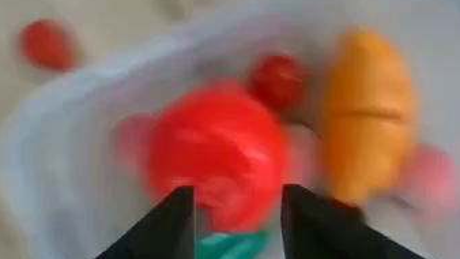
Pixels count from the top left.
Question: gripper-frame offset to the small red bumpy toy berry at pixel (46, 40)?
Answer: 3.5 inches left, 0.8 inches up, 4.9 inches forward

